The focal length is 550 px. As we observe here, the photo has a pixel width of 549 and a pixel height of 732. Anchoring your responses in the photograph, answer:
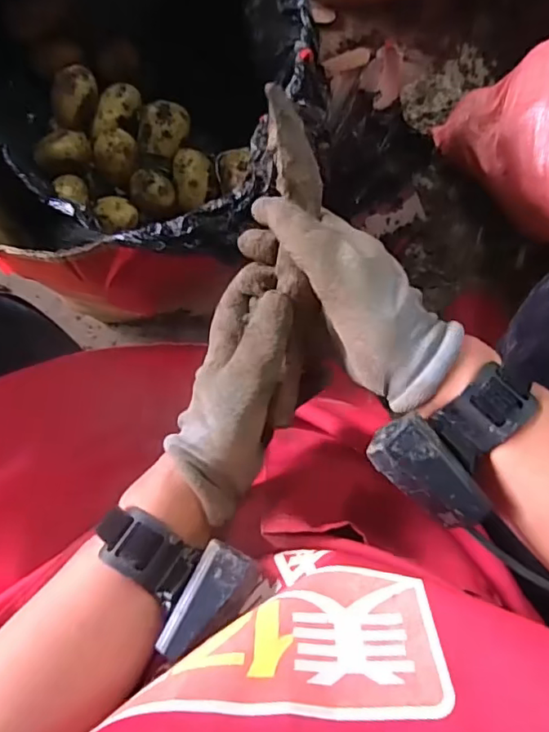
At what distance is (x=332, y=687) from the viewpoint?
23.1cm

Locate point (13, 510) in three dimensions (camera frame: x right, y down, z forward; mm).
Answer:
(-182, 102, 381)

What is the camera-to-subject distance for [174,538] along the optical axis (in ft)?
1.073

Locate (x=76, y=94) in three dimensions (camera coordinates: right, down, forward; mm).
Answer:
(-271, -372, 767)

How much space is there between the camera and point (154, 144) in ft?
2.562

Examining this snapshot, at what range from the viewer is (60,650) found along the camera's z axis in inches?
11.87

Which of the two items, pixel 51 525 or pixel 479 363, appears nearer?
pixel 479 363

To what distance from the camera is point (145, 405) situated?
43.6 centimetres

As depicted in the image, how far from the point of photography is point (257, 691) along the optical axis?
22.8cm

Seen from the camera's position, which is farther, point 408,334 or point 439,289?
point 439,289

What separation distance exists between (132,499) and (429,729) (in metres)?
0.204

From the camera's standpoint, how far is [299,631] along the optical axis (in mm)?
257

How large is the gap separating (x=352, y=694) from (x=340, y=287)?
7.90 inches

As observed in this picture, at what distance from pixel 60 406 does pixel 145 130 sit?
0.533 m

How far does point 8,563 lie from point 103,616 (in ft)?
0.378

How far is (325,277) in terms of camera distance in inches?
12.23

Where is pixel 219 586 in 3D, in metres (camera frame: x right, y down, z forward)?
(-0.032, 0.129, 0.315)

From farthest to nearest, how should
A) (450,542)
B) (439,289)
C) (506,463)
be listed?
1. (439,289)
2. (450,542)
3. (506,463)

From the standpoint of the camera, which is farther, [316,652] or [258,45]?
[258,45]

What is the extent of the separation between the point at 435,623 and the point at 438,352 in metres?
0.141

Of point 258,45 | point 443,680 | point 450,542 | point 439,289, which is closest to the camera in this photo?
point 443,680

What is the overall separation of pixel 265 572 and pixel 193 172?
599 millimetres

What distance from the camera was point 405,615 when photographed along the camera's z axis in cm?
26.4
